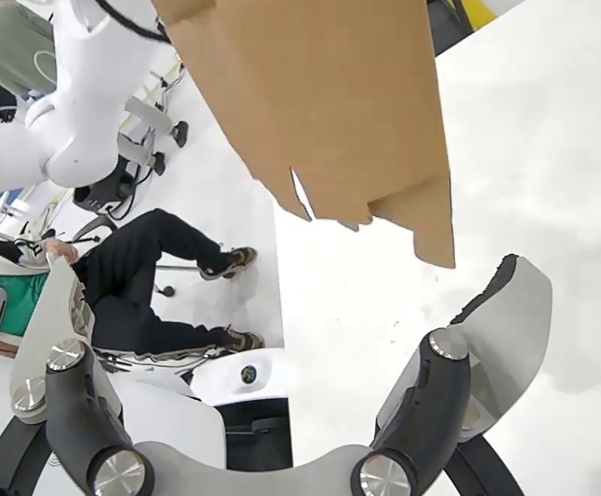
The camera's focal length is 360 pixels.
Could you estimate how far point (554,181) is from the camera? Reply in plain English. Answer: It's about 14.4 inches away.
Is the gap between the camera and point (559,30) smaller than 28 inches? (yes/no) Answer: Yes.
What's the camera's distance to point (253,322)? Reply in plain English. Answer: It's 57.3 inches away.
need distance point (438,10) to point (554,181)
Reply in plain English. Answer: About 45.0 inches apart.
